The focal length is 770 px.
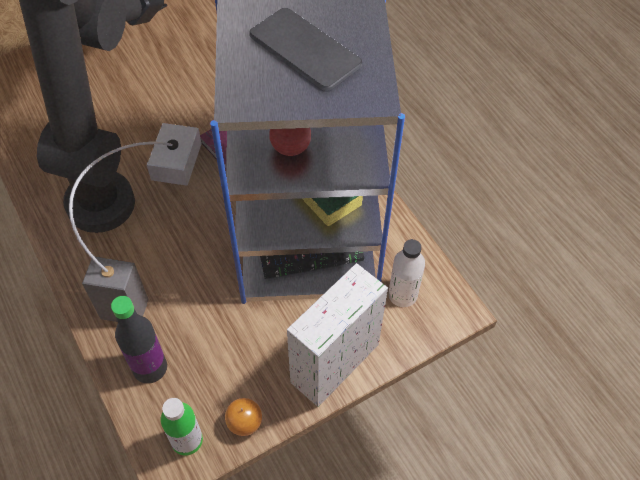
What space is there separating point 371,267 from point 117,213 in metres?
0.491

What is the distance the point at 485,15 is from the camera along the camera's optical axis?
10.018 ft

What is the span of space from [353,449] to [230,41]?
1.366 m

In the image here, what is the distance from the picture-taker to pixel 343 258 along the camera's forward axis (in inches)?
56.04

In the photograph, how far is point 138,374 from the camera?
1.292 meters

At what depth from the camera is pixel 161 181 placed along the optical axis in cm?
154.8

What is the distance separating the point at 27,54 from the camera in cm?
174.1

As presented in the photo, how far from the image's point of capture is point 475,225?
252.0 cm

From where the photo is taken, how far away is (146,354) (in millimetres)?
1233

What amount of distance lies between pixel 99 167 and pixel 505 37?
2.079 meters

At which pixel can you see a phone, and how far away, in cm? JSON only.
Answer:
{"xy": [306, 49], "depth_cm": 105.5}

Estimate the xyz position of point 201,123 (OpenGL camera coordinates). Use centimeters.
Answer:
(-25.0, 24.6, -163.4)

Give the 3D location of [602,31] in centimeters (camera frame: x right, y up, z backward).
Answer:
(109.7, 80.9, -300.8)

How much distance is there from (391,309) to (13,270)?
1.492 m

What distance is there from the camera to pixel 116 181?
1508 millimetres

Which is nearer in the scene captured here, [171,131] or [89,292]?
[89,292]

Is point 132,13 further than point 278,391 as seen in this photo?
Yes

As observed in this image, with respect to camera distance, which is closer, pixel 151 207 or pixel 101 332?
pixel 101 332
